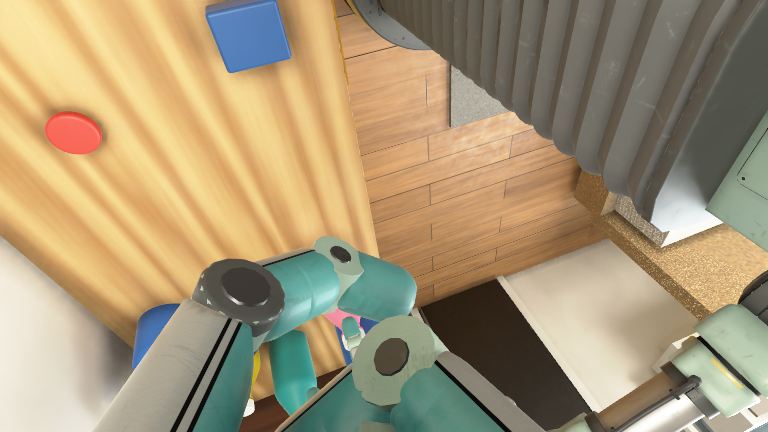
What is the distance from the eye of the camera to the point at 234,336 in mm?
69

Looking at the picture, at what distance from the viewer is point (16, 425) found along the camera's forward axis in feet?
1.353

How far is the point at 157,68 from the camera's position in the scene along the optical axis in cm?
41.7

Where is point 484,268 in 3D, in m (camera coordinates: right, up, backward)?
(0.669, -0.350, -2.595)

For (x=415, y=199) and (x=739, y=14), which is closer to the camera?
(x=739, y=14)

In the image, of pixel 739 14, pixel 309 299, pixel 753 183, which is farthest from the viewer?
pixel 753 183

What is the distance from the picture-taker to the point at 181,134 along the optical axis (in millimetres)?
469

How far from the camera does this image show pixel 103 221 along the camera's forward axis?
0.506 metres

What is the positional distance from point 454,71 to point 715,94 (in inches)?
51.52

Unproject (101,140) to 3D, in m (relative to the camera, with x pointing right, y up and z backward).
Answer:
(-0.321, 0.086, -0.443)

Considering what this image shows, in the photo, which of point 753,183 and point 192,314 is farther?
point 753,183

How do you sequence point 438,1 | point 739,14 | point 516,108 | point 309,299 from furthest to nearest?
1. point 438,1
2. point 516,108
3. point 739,14
4. point 309,299

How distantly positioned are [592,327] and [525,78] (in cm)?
233.8

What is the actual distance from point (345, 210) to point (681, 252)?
2016mm

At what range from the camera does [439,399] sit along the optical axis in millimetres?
62

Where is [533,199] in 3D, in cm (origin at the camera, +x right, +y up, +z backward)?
(88.0, 9.7, -229.4)

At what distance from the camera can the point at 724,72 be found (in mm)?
312

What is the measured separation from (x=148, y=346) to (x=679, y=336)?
279.1 centimetres

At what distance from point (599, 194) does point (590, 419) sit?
1.874 metres

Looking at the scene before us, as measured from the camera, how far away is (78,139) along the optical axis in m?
0.418

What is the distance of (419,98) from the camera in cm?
159.6

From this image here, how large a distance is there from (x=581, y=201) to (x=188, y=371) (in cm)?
251.1
